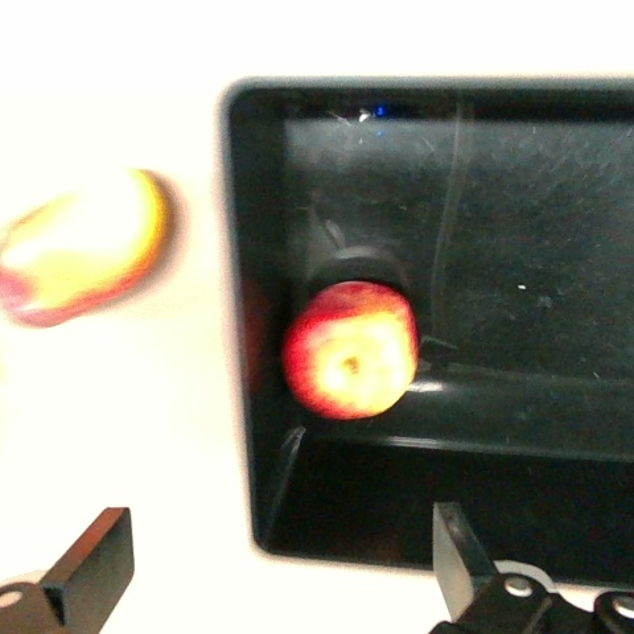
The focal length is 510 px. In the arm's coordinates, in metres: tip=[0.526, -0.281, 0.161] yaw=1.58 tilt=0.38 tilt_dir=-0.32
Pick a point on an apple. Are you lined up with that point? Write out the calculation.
Apple: pixel (350, 346)
Where the gripper would land: (326, 344)
Error right in the picture ≈ 0.013 m
Error up in the picture ≈ -0.001 m
Picture right, in the arm's axes = (cos(yaw), sin(yaw)) = (cos(1.58), sin(1.58)) = (-0.009, 1.000)
Picture up, in the arm's axes = (-sin(yaw), cos(yaw)) = (-1.000, -0.009)
Move = error right × picture right + error up × picture up = 0.013 × (-0.009, 1.000) + (-0.001) × (-1.000, -0.009) = (0.001, 0.013) m
Goal = tip + move = (0.526, -0.281) + (0.001, 0.013) = (0.527, -0.268) m
Length of the move = √(0.001² + 0.013²) = 0.013 m
Lined up (within 0.02 m)? 0.013 < 0.02, so yes
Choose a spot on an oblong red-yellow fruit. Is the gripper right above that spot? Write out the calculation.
Oblong red-yellow fruit: pixel (74, 254)
Where the gripper would land: (326, 344)
Error right in the picture ≈ -0.133 m
Error up in the picture ≈ 0.045 m
Picture right, in the arm's axes = (cos(yaw), sin(yaw)) = (cos(1.58), sin(1.58)) = (-0.009, 1.000)
Picture up, in the arm's axes = (-sin(yaw), cos(yaw)) = (-1.000, -0.009)
Move = error right × picture right + error up × picture up = -0.133 × (-0.009, 1.000) + 0.045 × (-1.000, -0.009) = (-0.044, -0.133) m
Goal = tip + move = (0.526, -0.281) + (-0.044, -0.133) = (0.482, -0.414) m
Length of the move = √((-0.044)² + (-0.133)²) = 0.140 m
Lined up (within 0.02 m)? 0.140 ≥ 0.02, so no
